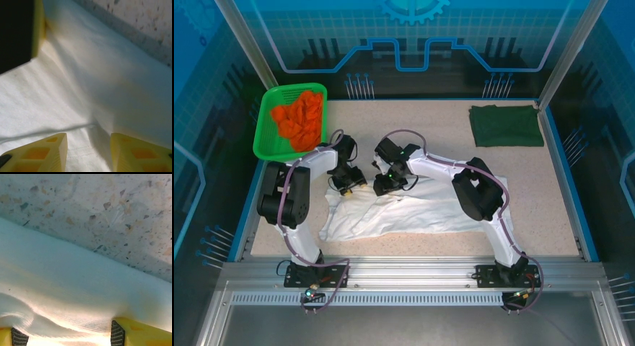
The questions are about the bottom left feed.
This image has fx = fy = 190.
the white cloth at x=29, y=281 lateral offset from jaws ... 1.5 cm to the left
